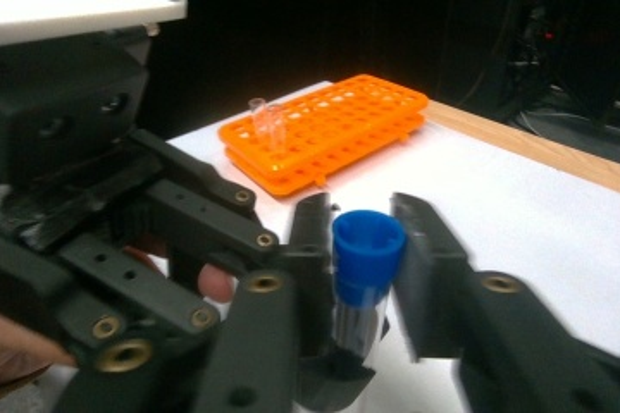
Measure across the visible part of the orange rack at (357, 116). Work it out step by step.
Real size: about 24.6 cm
Edge pixels: (238, 167), (426, 98)
Size in pixels = sqrt((426 - 238)^2 + (167 - 98)^2) = 200 px
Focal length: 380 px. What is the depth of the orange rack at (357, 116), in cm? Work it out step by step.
Distance from the camera = focal length * real size / size in pixels = 380 * 24.6 / 200 = 46.7 cm
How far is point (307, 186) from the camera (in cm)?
41.5
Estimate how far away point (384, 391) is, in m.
0.240
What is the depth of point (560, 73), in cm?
180.9
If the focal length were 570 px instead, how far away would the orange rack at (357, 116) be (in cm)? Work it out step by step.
Distance from the camera = focal length * real size / size in pixels = 570 * 24.6 / 200 = 70.1 cm
